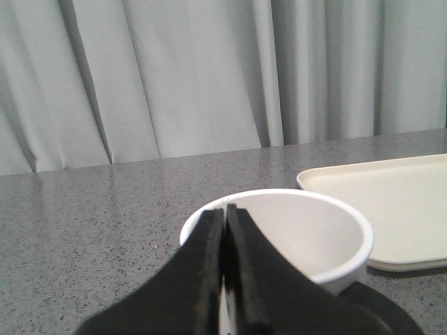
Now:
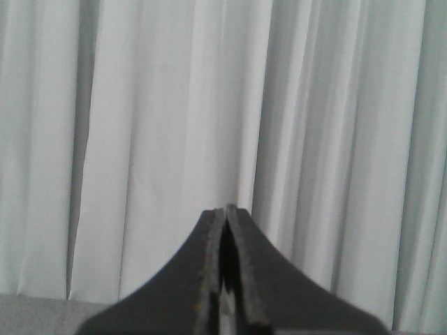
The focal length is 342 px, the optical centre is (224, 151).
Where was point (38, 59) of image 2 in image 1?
out of view
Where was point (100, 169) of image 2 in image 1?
[97, 24]
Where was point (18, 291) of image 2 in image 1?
[63, 165]
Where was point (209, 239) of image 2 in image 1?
on the gripper
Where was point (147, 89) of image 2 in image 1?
out of view
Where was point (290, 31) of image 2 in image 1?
out of view
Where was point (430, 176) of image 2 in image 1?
out of view
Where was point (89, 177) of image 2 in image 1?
[88, 36]
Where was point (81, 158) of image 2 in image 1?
[74, 19]
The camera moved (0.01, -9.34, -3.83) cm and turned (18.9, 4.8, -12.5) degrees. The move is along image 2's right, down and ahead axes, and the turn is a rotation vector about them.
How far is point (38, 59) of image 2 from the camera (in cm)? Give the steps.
Match in image 1: out of view, so can't triangulate
Depth by eye ~ 62.4 cm
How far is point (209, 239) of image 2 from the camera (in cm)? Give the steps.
Match in image 1: it moves with the camera, so can't triangulate
Depth by eye ~ 9.6 cm
